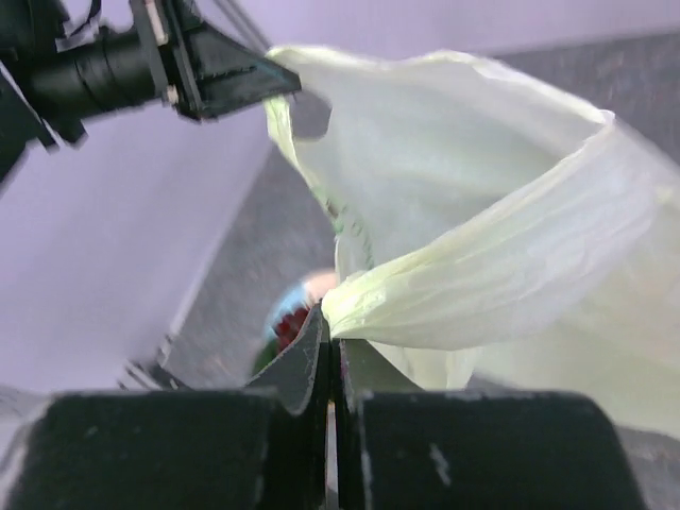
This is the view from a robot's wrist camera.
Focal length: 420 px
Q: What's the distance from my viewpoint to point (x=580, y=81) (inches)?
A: The camera is 22.4 in from point (x=580, y=81).
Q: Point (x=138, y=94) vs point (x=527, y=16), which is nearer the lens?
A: Point (x=138, y=94) is in front.
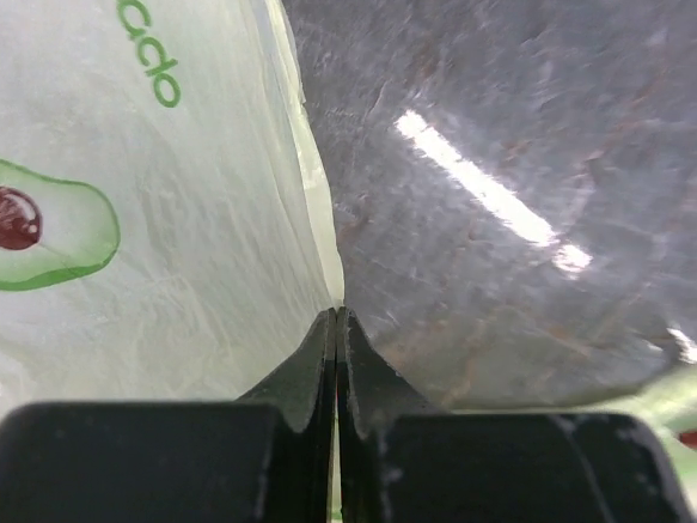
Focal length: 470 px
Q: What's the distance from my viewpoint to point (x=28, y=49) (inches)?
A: The camera is 5.5 in from point (x=28, y=49).
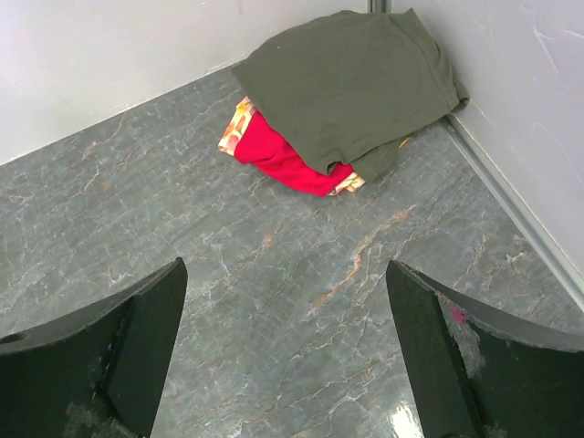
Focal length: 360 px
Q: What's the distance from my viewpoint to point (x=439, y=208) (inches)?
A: The camera is 16.6 in from point (x=439, y=208).
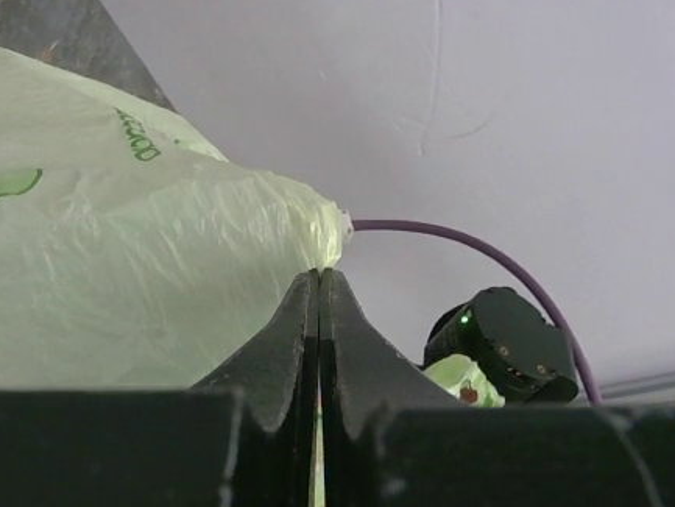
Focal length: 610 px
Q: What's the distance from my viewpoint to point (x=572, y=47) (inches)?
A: The camera is 20.9 in from point (x=572, y=47).
